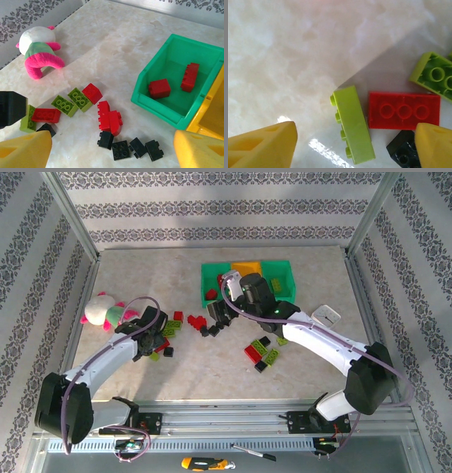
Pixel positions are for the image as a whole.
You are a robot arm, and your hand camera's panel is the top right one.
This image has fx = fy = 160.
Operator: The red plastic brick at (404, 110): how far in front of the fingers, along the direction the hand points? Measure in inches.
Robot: The approach depth from the fingertips to the red plastic brick at (404, 110) is about 1.8 in.
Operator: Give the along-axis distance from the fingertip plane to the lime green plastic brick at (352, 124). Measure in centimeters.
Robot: In the pointing direction, the distance still to close between the jaws and the lime green plastic brick at (352, 124) is 3.0 cm.
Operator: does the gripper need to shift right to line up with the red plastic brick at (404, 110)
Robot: Yes
